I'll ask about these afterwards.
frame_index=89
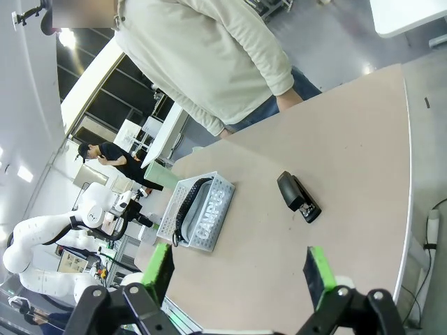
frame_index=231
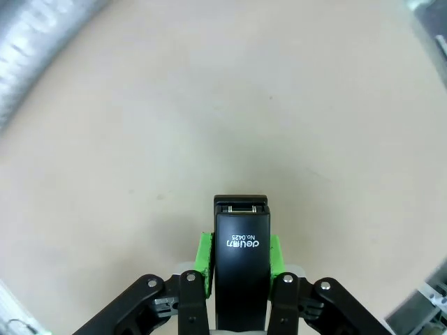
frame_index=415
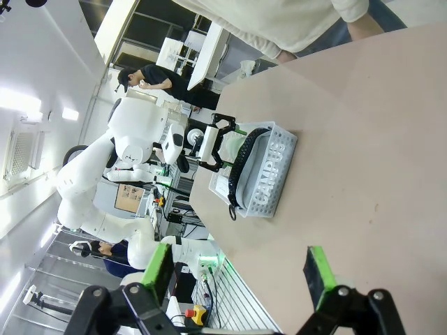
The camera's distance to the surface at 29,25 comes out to 1.66 m.
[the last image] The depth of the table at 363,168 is 0.36 m.
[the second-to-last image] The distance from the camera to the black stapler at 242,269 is 0.12 m.
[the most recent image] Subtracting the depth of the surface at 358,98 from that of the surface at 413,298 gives -0.17 m.
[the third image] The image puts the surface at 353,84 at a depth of 0.41 m.
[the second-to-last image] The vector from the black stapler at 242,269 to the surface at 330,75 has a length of 0.18 m.
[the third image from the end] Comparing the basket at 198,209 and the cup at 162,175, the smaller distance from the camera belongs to the basket.
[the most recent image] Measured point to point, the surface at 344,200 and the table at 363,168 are 0.06 m apart.
